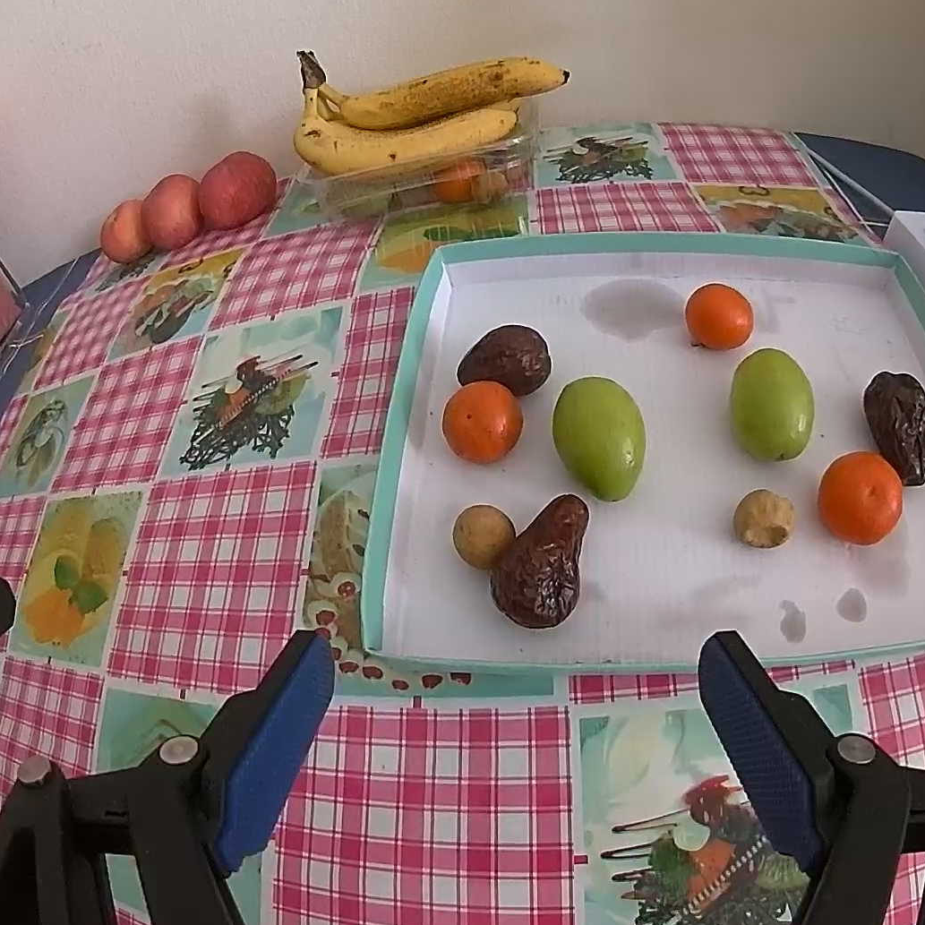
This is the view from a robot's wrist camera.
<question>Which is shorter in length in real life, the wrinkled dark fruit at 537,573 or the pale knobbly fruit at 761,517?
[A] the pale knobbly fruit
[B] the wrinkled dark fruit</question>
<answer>[A]</answer>
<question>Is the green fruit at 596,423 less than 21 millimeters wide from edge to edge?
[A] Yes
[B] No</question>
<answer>[B]</answer>
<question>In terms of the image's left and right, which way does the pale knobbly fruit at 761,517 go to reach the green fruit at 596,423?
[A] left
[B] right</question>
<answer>[A]</answer>
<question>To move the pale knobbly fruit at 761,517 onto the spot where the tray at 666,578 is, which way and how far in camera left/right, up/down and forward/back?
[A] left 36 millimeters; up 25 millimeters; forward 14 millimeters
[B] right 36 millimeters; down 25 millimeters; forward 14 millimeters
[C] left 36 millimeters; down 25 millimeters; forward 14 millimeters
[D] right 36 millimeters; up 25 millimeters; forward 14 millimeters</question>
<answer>[C]</answer>
